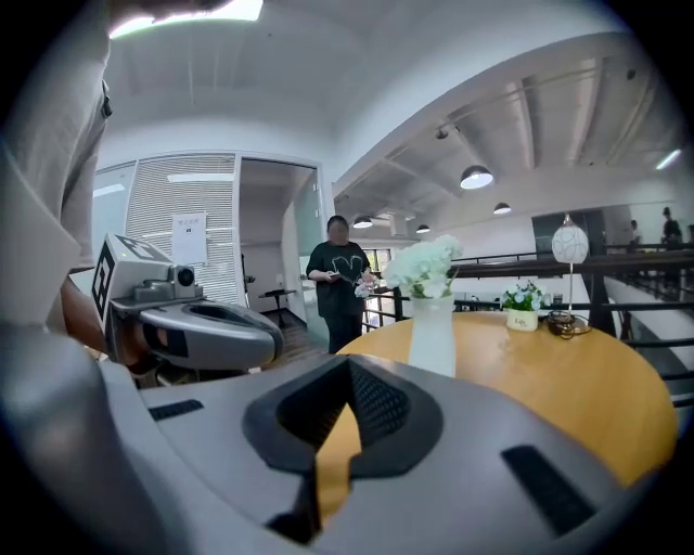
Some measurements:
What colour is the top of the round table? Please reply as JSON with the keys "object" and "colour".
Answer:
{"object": "round table top", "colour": "yellow-orange"}
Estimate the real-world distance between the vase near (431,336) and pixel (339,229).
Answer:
About 1.16 m.
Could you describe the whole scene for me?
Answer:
A fisheye view looks out over a grey gripper with dark textured jaws towards a round wooden table holding flowers and a small lamp. A second gripper-like device with a camera and a patterned marker block is on the left, and a person in a dark top with a heart design stands in the background. Behind them are a glass-walled room with blinds, a railing and a high ceiling with hanging dome lamps.
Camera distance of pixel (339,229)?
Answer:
About 1.27 m.
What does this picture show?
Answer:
It shows a wide-angle view from a gripper beside a round wooden table with flowers and a lamp, in a bright indoor space where a person stands near a glass-walled room.
